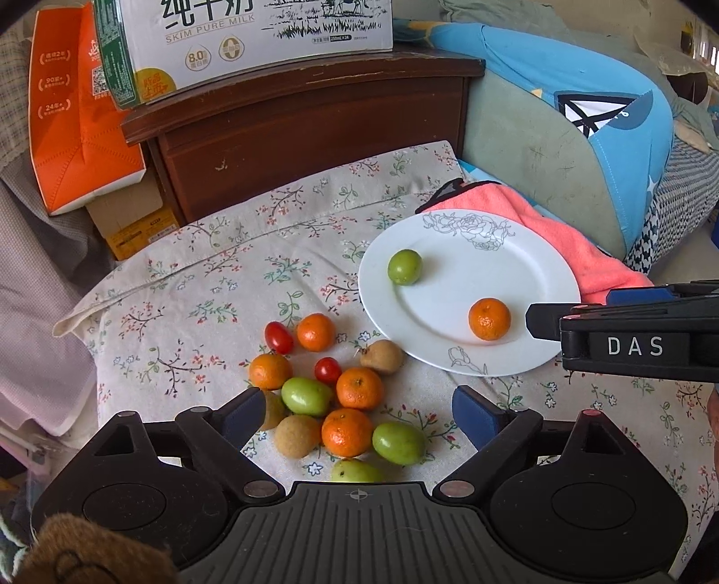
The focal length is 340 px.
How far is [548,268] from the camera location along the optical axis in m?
0.286

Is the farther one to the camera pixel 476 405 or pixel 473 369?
pixel 473 369

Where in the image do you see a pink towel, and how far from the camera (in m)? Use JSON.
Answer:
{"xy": [562, 243], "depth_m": 0.303}

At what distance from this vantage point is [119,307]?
303 mm

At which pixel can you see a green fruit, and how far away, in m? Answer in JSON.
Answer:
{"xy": [405, 266], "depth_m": 0.279}

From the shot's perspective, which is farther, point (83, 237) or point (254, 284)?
point (83, 237)

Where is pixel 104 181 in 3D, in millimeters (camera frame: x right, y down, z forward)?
(-343, -173, 328)

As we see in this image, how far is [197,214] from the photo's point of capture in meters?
0.365

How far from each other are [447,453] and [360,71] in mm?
398

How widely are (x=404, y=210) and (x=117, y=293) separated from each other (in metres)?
0.354

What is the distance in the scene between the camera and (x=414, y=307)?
0.914ft

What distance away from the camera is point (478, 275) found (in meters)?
0.297

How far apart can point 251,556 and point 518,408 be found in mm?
221

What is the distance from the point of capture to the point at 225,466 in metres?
0.066

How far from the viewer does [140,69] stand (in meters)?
0.241

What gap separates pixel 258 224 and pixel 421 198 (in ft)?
0.698

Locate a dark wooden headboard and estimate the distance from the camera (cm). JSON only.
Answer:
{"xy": [315, 121], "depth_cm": 35.8}

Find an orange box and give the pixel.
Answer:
[77, 135]

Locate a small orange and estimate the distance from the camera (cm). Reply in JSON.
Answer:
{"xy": [489, 319], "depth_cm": 23.2}

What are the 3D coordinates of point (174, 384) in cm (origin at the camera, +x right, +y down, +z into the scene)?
(-15.4, 6.2, 24.3)

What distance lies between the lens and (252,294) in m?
0.302

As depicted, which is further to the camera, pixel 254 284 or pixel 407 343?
pixel 254 284

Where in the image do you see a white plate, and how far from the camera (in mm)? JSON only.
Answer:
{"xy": [535, 270], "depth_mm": 292}
